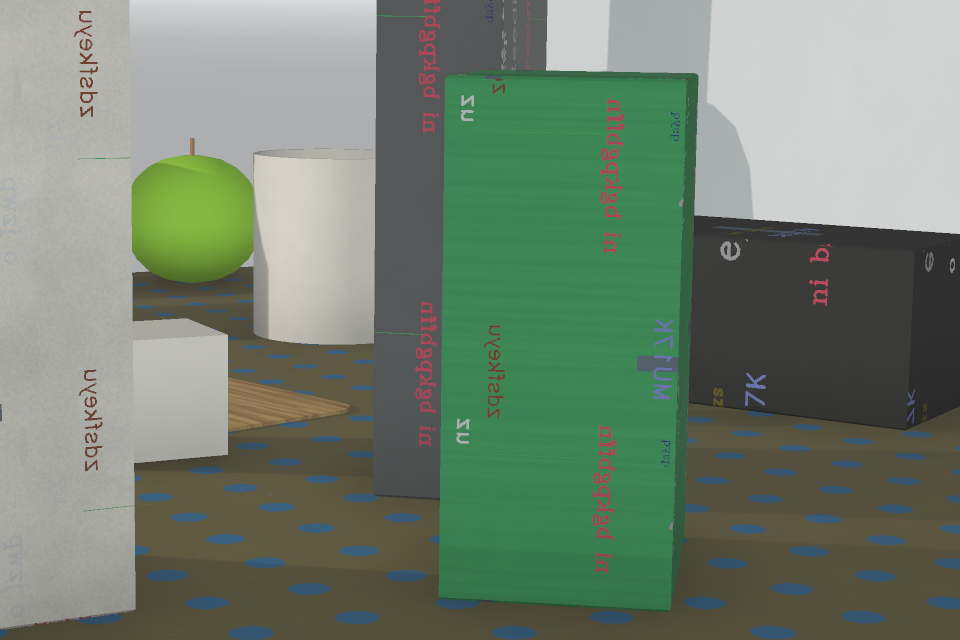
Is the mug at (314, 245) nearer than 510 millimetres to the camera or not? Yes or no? No
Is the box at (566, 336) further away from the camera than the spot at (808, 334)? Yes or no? No
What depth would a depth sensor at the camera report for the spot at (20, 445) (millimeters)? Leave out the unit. 501
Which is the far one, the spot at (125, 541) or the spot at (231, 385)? spot at (231, 385)
